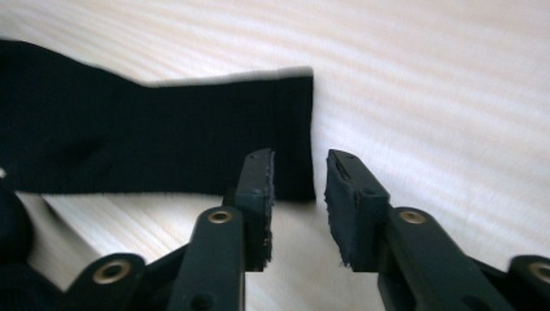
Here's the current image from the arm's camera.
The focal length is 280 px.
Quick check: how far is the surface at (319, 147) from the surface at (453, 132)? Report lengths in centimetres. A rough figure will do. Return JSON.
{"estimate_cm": 6}
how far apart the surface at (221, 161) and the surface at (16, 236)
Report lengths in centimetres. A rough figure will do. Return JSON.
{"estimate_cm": 12}
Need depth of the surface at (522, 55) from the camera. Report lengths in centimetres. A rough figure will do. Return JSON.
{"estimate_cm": 15}
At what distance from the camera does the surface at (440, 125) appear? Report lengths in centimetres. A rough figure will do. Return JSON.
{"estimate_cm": 14}
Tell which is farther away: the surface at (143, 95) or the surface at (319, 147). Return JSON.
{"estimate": "surface at (143, 95)"}
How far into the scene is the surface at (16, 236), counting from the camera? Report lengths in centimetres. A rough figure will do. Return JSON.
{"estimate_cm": 14}
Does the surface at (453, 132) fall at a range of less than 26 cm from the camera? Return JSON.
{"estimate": true}
